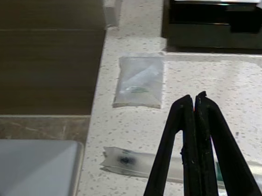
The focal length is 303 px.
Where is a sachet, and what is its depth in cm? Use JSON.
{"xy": [140, 81], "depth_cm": 40.4}
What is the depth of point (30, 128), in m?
0.684
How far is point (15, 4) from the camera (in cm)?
44.5
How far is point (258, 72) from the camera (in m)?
0.439
